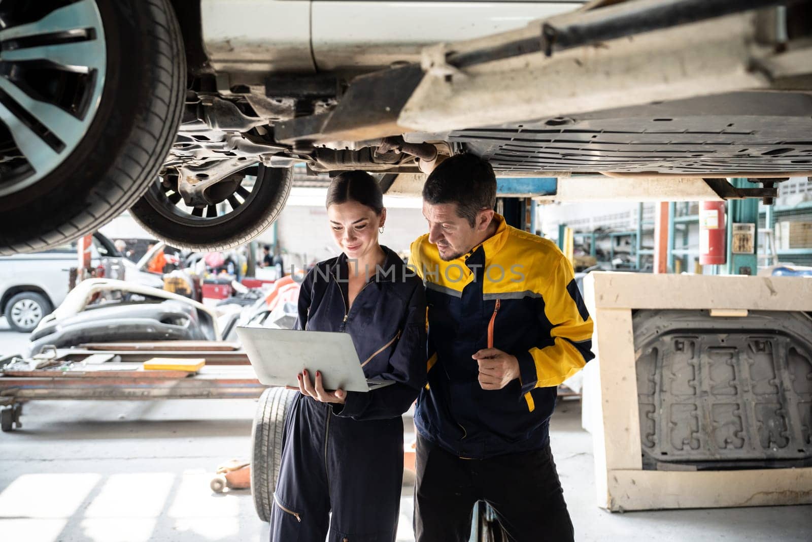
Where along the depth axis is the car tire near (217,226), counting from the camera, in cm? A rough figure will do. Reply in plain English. The camera is separated from the car tire near (217,226) by 268 centimeters.
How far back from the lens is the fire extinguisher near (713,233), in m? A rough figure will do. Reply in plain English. From where the picture was taken, the fire extinguisher near (713,233) is about 4.16 meters away.
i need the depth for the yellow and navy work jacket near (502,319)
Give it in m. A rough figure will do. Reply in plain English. Along the camera's viewing axis, the yellow and navy work jacket near (502,319) is 1.85 meters out.
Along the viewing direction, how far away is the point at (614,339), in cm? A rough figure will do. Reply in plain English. The point at (614,339) appears at a camera distance of 296 centimeters.
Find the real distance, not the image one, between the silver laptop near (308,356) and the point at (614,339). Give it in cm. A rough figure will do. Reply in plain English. Measured in 3D, the distance from the silver laptop near (308,356) to the point at (614,339) is 176 centimeters.
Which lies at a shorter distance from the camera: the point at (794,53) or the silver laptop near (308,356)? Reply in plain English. In the comparison between the point at (794,53) and the silver laptop near (308,356), the closer to the camera is the point at (794,53).
